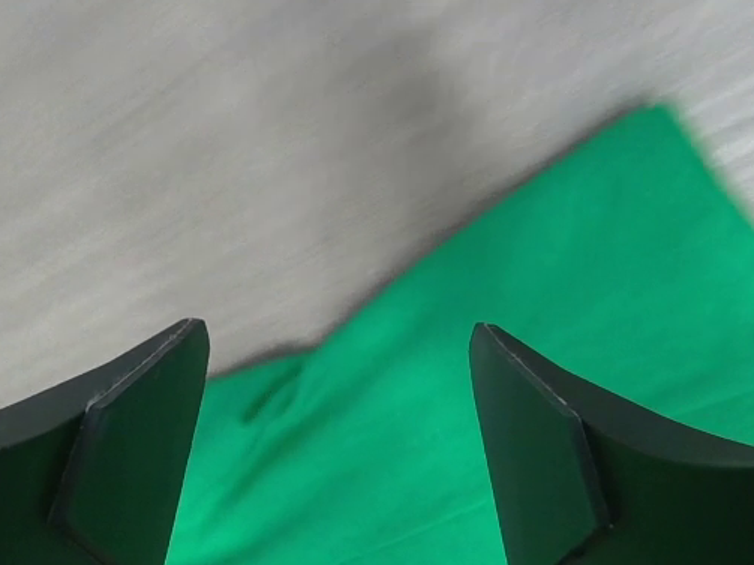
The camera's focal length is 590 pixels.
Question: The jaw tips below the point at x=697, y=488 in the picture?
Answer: no

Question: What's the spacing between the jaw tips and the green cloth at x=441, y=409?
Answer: approximately 4.3 inches

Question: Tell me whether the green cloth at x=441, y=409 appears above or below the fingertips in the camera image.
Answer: below

